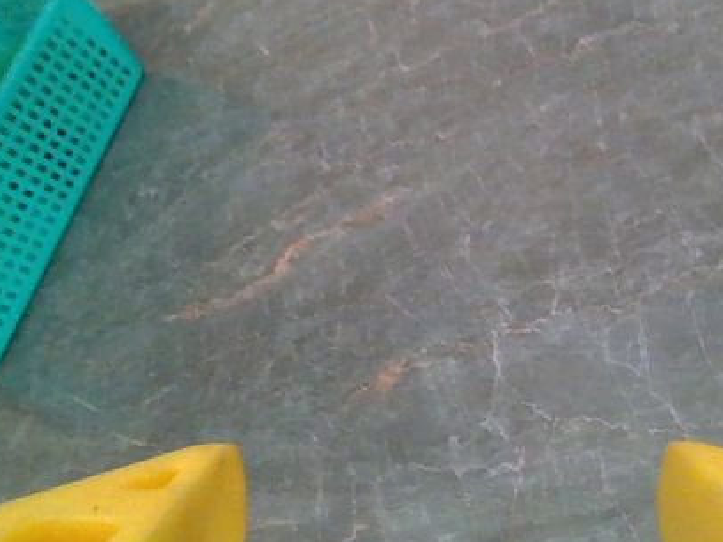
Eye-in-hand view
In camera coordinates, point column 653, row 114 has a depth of 32.4 cm.
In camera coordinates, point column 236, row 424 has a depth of 40.9 cm.
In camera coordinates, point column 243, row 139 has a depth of 50.5 cm.
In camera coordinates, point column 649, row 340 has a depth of 28.8 cm.
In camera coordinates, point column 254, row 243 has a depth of 45.6 cm.
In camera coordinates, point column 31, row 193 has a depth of 55.1 cm.
